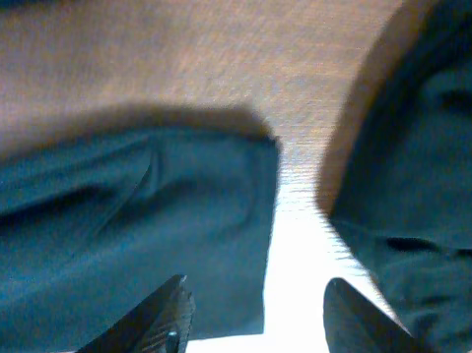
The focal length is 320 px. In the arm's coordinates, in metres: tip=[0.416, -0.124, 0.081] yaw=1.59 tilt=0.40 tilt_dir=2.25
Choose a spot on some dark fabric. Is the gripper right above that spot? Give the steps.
Dark fabric: pixel (453, 212)
Spot straight below the gripper: (207, 212)
Gap right in the image ≈ 0.122 m
Gap up in the image ≈ 0.003 m
Image right, in the arm's axes = (cos(yaw), sin(yaw)) = (cos(1.59), sin(1.59)) = (-0.019, 1.000)
Image up, in the arm's axes = (-sin(yaw), cos(yaw)) = (-1.000, -0.019)
Move = gap right × image right + gap up × image up = 0.122 × (-0.019, 1.000) + 0.003 × (-1.000, -0.019) = (-0.005, 0.122) m
New position = tip + move = (0.416, -0.124) + (-0.005, 0.122) = (0.411, -0.002) m
Length of the move = √((-0.005)² + 0.122²) = 0.122 m
Lined up (within 0.02 m)? 0.122 ≥ 0.02, so no
